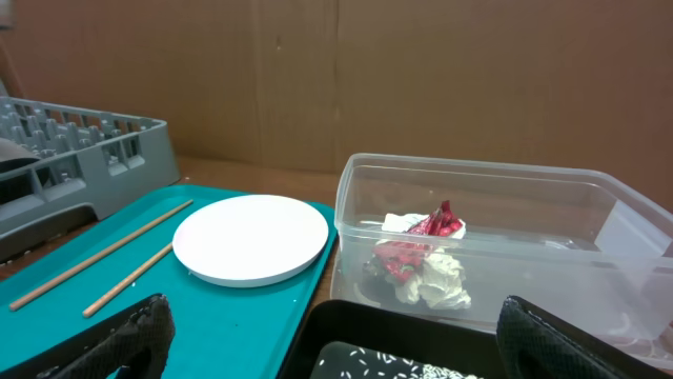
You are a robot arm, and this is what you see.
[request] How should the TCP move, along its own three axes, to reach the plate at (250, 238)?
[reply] Move 10.7 cm to the left, 16.7 cm down and 29.5 cm forward.
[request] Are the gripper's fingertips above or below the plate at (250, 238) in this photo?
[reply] The gripper's fingertips appear below the plate at (250, 238) in the photo.
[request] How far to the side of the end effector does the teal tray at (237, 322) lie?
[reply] About 9.1 cm to the left.
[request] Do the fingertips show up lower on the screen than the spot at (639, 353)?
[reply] No.
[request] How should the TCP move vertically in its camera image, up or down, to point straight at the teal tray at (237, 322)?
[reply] Down from the camera's view.
